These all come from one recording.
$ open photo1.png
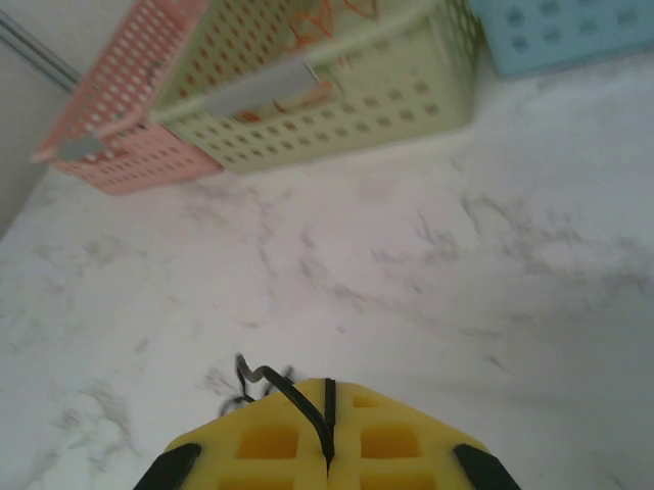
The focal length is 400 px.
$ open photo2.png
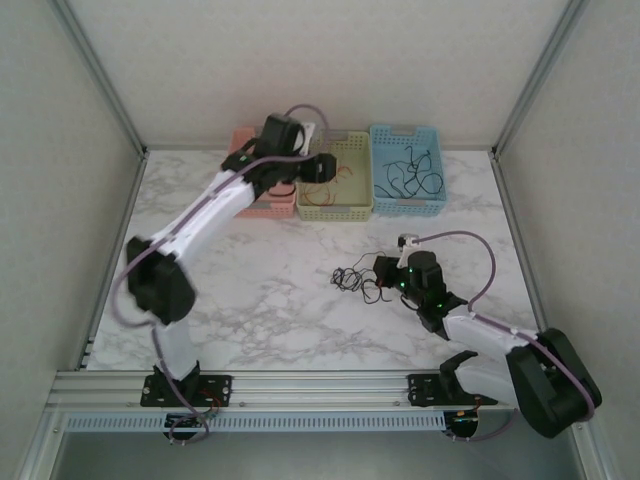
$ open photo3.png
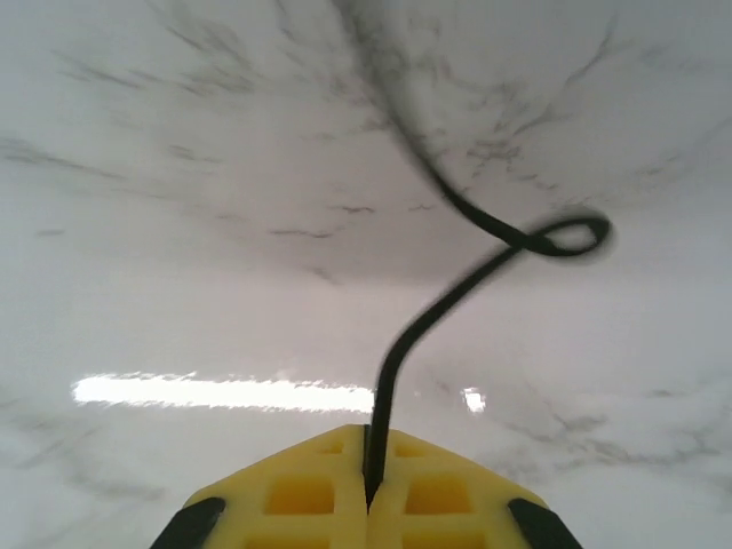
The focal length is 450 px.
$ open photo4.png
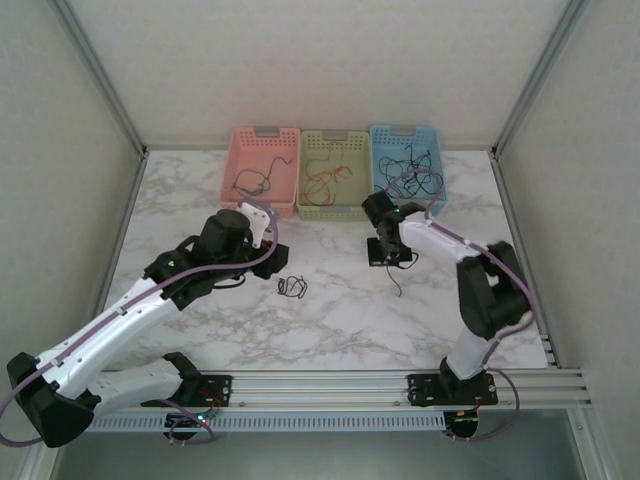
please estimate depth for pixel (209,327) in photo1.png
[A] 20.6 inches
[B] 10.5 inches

[B] 10.5 inches

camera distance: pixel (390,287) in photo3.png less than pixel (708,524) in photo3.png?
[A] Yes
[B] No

[A] Yes

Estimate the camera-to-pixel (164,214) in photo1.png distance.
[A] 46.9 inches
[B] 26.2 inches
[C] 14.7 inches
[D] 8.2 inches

[C] 14.7 inches

